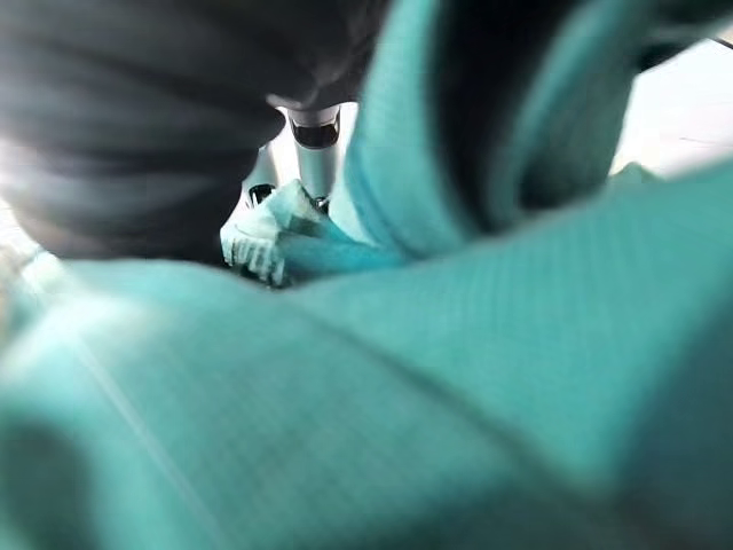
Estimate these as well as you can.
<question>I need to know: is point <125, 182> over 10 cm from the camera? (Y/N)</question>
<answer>N</answer>
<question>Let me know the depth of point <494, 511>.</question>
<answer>Roughly 5.5 cm</answer>
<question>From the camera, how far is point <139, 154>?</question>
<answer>Roughly 6.8 cm</answer>
